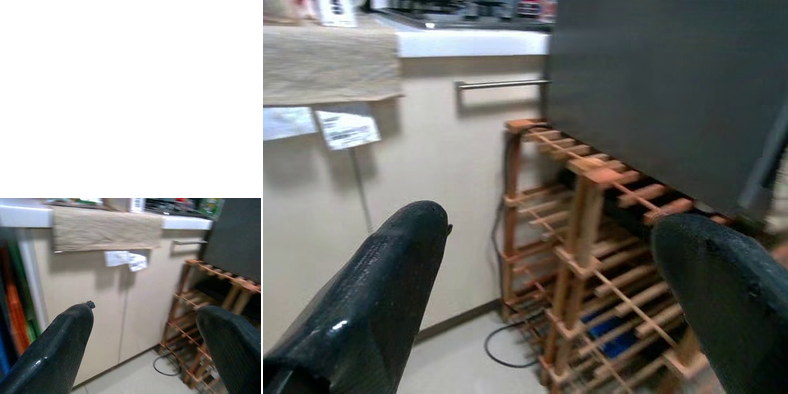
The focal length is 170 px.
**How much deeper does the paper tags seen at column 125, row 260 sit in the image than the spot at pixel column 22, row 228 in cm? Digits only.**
17.1

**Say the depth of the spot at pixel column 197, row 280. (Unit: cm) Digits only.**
86.9

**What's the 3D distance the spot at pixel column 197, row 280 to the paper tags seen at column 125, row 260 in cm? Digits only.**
51.3

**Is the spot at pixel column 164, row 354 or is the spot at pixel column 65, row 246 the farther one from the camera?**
spot at pixel column 164, row 354

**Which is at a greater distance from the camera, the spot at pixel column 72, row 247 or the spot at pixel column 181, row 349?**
spot at pixel column 181, row 349

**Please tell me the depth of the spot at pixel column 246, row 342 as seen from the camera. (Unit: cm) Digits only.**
6.2

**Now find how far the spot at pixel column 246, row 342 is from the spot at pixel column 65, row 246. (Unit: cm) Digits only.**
40.4

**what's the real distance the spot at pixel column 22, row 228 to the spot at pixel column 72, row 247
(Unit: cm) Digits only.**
10.2

